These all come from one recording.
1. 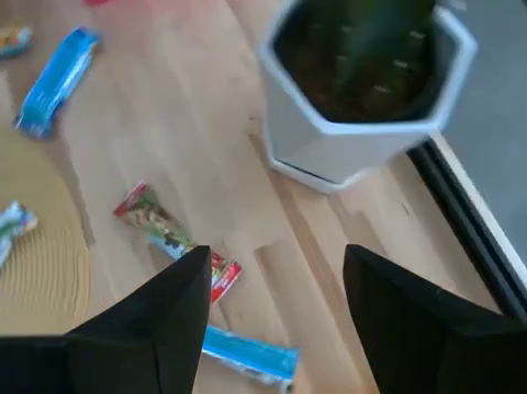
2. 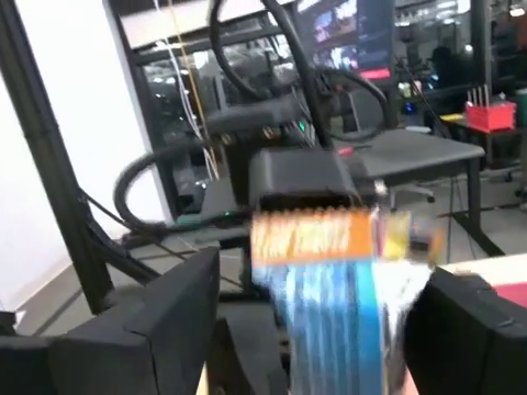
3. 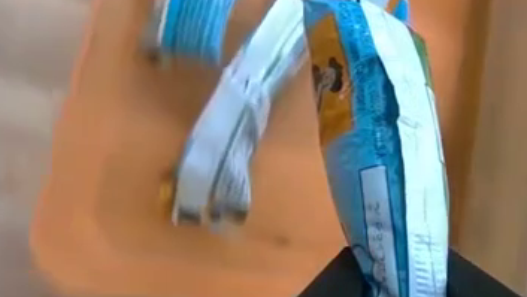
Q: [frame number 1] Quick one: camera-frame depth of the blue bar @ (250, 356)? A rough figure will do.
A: It's roughly 289 mm from the lens.
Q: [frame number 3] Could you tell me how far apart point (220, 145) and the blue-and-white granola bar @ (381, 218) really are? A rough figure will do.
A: Roughly 136 mm.
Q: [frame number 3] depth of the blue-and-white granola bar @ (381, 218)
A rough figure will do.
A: Its depth is about 80 mm.
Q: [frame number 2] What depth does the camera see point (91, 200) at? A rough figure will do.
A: I'd say 540 mm.
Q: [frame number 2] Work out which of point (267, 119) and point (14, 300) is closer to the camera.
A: It's point (267, 119).
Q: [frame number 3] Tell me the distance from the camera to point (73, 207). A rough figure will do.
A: Its depth is about 220 mm.
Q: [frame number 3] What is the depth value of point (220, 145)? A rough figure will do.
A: Estimated at 210 mm.
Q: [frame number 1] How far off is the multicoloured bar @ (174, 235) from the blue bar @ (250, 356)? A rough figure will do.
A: It comes to 121 mm.
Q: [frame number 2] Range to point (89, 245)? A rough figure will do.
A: It's 524 mm away.
